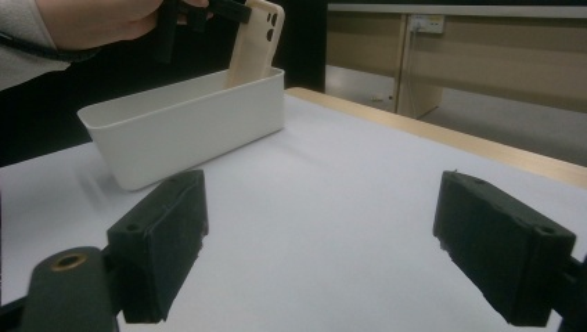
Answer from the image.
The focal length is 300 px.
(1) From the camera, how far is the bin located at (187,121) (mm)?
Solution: approximately 380 millimetres
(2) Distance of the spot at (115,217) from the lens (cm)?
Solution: approximately 33.7 centimetres
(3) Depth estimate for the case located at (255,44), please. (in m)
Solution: approximately 0.457 metres
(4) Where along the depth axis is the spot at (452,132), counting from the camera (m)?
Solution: approximately 0.482 metres
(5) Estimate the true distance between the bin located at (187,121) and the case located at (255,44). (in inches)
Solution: approximately 6.6 inches
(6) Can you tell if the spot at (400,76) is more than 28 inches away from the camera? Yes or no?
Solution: yes
